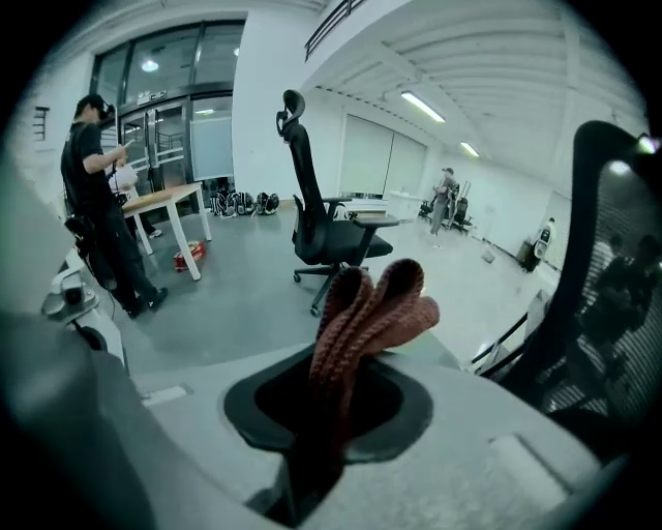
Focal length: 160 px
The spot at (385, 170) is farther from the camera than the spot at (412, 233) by 0.62 m.
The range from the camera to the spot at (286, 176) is 2.95 m.
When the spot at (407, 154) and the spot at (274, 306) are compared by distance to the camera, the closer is the spot at (274, 306).
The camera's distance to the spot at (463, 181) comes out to 3.83 m.
